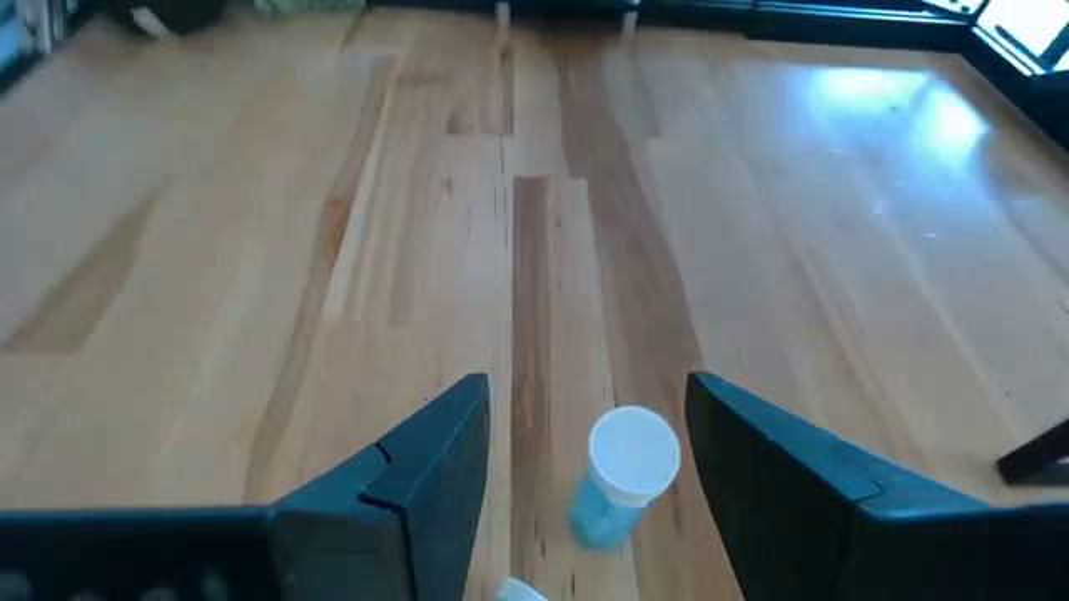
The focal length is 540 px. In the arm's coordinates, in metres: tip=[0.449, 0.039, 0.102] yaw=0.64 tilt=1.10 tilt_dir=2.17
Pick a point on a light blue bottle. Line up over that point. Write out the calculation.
Light blue bottle: pixel (632, 466)
Spot straight below the gripper: (552, 559)
Error right in the image ≈ 0.017 m
Error up in the image ≈ 0.006 m
Image right, in the arm's axes = (cos(yaw), sin(yaw)) = (cos(0.64), sin(0.64)) = (0.802, 0.597)
Image up, in the arm's axes = (-sin(yaw), cos(yaw)) = (-0.597, 0.802)
Move = error right · image right + error up · image up = 0.017 · (0.802, 0.597) + 0.006 · (-0.597, 0.802) = (0.010, 0.015) m
Goal = tip + move = (0.449, 0.039) + (0.010, 0.015) = (0.459, 0.054) m
Distance to move = √(0.010² + 0.015²) = 0.018 m
Lined up to begin with (within 0.02 m)? 0.018 < 0.02, so yes
